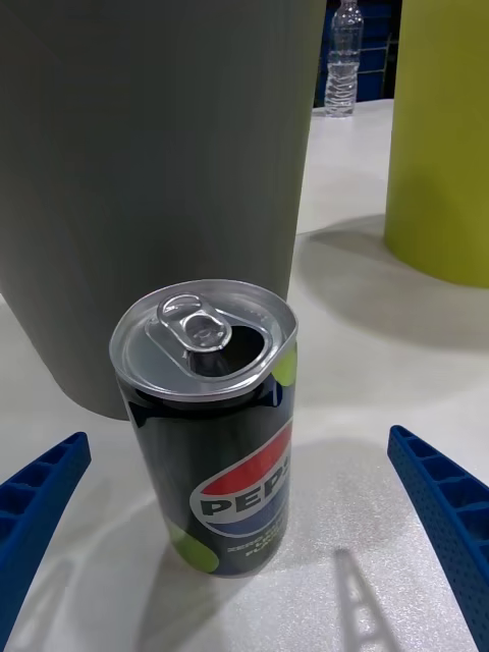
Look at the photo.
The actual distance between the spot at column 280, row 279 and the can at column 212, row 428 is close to 124 mm.
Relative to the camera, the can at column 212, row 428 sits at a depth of 101 mm.
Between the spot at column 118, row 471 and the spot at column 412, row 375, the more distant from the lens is the spot at column 412, row 375.
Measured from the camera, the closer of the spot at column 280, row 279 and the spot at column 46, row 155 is the spot at column 46, row 155.
